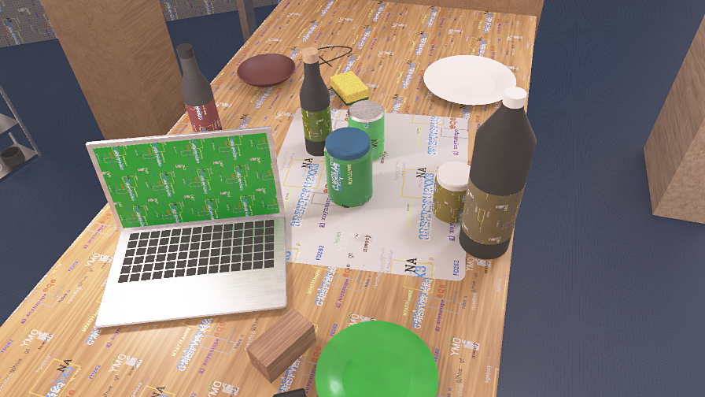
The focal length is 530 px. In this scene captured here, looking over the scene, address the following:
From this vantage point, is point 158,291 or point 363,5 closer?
point 158,291

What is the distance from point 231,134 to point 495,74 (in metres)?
0.732

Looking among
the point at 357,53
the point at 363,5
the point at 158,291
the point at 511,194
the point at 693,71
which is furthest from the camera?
the point at 693,71

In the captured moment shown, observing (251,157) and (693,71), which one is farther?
(693,71)

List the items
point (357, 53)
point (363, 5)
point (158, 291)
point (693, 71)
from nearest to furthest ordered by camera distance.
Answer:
point (158, 291) < point (357, 53) < point (363, 5) < point (693, 71)

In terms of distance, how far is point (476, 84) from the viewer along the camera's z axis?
4.235ft

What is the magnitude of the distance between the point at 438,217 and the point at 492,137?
0.256 meters

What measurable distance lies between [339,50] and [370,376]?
0.944 metres

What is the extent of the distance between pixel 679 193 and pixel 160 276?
1997mm

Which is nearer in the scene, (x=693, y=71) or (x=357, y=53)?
(x=357, y=53)

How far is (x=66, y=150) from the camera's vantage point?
262.4 cm

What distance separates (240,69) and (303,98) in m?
0.383

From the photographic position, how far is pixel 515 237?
6.966 ft

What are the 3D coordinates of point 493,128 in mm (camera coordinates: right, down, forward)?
(201, -99, 752)

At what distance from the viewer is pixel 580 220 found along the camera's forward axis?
7.132 feet

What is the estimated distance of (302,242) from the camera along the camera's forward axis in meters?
0.957

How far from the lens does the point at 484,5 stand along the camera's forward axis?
61.42 inches

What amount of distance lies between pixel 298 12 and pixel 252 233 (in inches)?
35.68

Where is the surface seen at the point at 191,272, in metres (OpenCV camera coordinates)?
(-0.275, 0.126, 0.901)

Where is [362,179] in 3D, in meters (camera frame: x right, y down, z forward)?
(0.018, -0.035, 0.962)

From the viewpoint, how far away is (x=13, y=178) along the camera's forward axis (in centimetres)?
248.6

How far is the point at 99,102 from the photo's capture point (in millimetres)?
2153

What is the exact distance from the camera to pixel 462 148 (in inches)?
44.39
